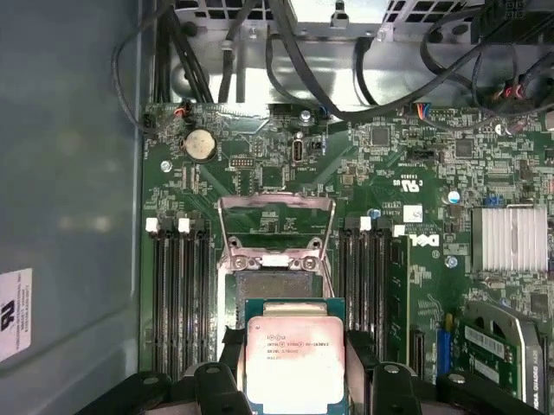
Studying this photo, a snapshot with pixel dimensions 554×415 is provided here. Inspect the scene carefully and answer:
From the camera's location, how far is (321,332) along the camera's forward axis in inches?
5.93

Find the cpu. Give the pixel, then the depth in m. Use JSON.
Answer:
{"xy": [294, 358], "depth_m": 0.150}

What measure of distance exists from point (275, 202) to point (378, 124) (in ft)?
0.294

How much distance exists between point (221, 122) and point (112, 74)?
2.83 inches

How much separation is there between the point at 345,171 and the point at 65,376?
0.194 metres

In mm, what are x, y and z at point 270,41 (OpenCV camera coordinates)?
(-4, -124, 247)

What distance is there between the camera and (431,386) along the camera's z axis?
0.107 metres

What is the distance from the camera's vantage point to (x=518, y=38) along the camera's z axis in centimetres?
19.3

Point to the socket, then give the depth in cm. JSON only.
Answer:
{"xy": [275, 280], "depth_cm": 22.9}

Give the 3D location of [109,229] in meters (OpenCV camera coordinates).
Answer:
(-0.093, 0.010, 0.192)

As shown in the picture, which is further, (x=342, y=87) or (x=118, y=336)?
(x=342, y=87)

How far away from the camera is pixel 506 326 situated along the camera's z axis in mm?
174

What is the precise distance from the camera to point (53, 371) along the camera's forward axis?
0.143 m

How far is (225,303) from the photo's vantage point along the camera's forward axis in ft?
0.756

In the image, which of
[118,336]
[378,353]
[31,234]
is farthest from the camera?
[378,353]

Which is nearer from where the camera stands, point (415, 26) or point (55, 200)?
point (55, 200)

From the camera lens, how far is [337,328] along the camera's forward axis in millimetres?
150

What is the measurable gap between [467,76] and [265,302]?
0.695 ft

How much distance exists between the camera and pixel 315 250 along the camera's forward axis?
23.1 centimetres
